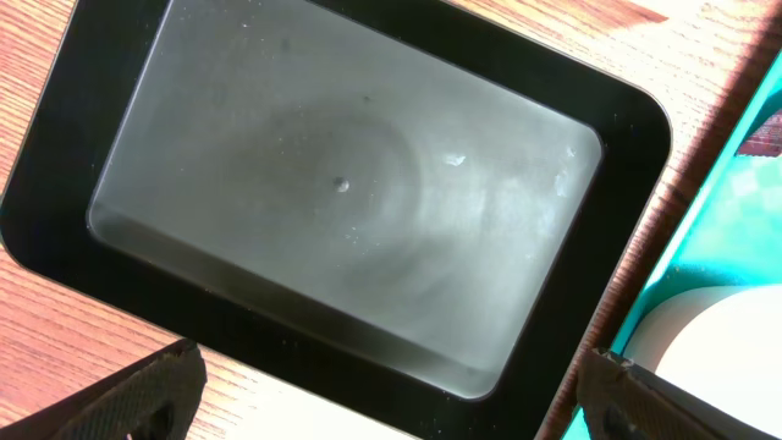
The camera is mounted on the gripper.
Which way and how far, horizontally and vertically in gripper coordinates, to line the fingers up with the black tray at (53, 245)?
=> left: 17.3 cm and down: 2.7 cm
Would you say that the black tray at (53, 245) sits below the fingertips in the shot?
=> no
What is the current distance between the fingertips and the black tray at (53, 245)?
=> 20.4 cm
